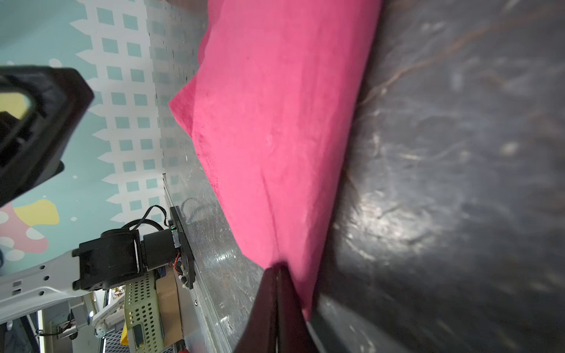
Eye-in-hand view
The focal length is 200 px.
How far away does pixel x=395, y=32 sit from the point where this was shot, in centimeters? 4.5
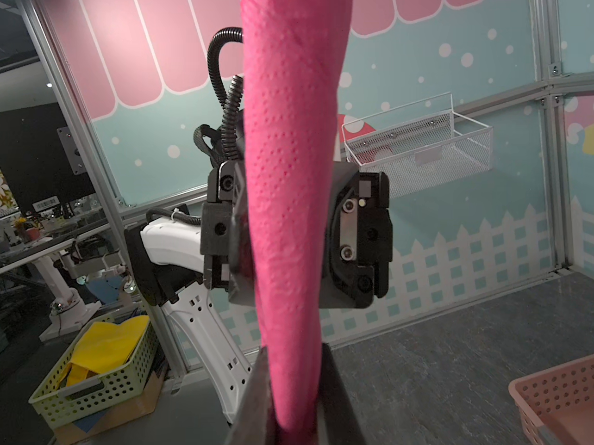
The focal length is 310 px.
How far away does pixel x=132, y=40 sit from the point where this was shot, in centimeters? 61.4
